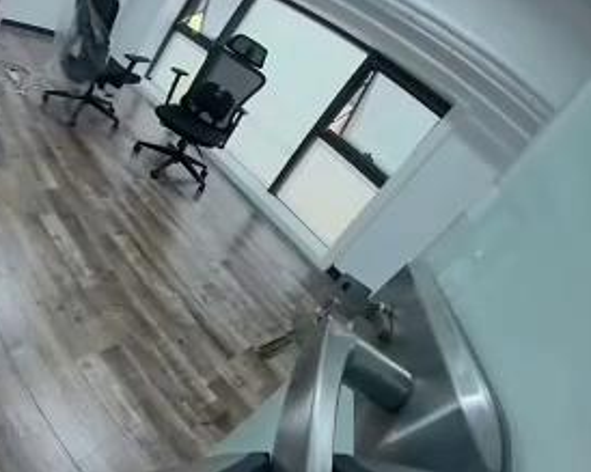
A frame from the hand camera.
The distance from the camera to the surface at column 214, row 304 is 1545 millimeters.
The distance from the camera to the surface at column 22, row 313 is 903 millimeters.
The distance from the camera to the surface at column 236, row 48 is 2267 millimeters.
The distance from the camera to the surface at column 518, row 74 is 1640 millimeters.
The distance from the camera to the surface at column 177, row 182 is 2295 millimeters.
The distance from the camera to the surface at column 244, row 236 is 2311 millimeters.
